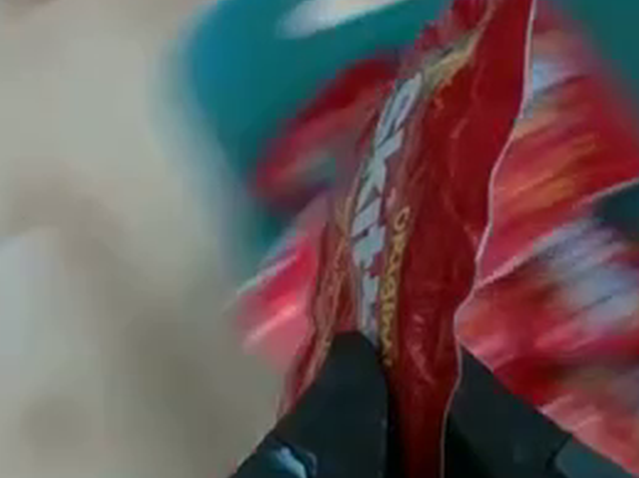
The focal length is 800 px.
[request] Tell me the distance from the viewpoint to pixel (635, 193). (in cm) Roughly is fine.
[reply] 26 centimetres.
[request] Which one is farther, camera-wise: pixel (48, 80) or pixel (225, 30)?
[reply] Pixel (48, 80).
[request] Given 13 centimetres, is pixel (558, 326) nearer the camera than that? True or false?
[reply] False.
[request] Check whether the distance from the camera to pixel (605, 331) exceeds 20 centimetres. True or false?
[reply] True.
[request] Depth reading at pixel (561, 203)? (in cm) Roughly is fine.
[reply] 25 centimetres.
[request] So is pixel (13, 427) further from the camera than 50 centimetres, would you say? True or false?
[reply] False.
